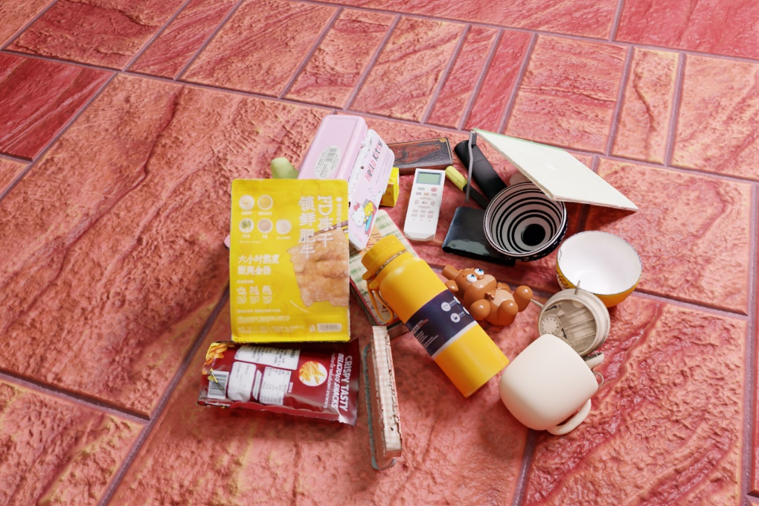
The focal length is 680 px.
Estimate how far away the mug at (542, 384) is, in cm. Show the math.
Edge pixels: (516, 356), (582, 421)
Actual size: about 11.7 cm
Apparent size = sqrt((582 - 516)^2 + (421 - 356)^2) = 93 px
Depth = focal length * actual size / apparent size = 680 * 11.7 / 93 = 85.5 cm
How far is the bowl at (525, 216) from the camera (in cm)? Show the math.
Edge pixels: (483, 222), (567, 223)
Actual size: about 12.4 cm
Apparent size = sqrt((567 - 483)^2 + (223 - 222)^2) = 84 px
Depth = focal length * actual size / apparent size = 680 * 12.4 / 84 = 100.4 cm
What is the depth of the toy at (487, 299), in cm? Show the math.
Edge pixels: (441, 273), (527, 306)
Actual size: about 13.1 cm
Apparent size = sqrt((527 - 441)^2 + (306 - 273)^2) = 92 px
Depth = focal length * actual size / apparent size = 680 * 13.1 / 92 = 96.8 cm
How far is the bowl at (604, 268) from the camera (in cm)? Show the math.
Edge pixels: (556, 268), (642, 268)
Actual size: about 12.4 cm
Apparent size = 642 - 556 = 86 px
Depth = focal length * actual size / apparent size = 680 * 12.4 / 86 = 98.0 cm
